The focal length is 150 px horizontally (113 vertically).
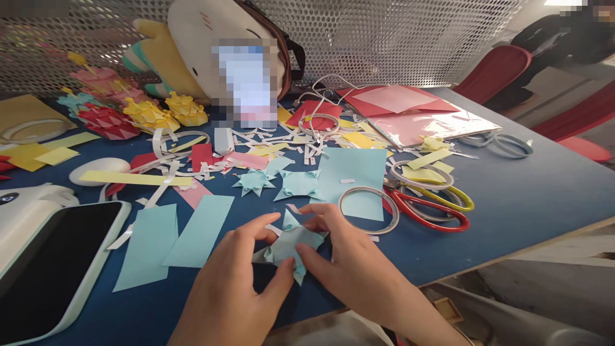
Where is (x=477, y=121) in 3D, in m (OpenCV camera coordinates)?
(0.433, -0.176, 0.381)

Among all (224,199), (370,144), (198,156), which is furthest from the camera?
(370,144)

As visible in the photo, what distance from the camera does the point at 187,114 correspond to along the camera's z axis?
293mm

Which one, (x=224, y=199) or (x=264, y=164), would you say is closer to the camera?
(x=224, y=199)

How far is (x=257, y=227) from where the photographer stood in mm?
121

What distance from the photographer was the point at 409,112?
0.38 meters

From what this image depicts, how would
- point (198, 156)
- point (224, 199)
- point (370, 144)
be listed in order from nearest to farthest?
point (224, 199) → point (198, 156) → point (370, 144)

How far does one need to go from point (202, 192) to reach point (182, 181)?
4.3cm

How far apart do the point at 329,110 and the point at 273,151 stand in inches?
8.50

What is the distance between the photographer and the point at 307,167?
0.26m

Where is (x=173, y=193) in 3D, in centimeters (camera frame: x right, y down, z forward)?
(-19.2, 3.9, 21.9)

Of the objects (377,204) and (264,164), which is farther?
(264,164)

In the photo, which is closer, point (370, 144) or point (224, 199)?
point (224, 199)

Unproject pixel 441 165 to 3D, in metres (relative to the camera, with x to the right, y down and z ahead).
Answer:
(0.255, -0.019, 0.282)

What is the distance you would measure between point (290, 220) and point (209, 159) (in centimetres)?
20.2

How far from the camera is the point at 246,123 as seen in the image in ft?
0.99

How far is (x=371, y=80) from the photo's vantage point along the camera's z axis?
18.36 inches

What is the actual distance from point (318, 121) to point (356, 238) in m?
0.32

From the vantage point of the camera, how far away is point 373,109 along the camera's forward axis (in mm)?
380

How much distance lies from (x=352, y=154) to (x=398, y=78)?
466 mm

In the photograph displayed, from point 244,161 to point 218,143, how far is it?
67 millimetres

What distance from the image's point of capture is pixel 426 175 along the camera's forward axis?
0.27m

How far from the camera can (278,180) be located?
9.56 inches
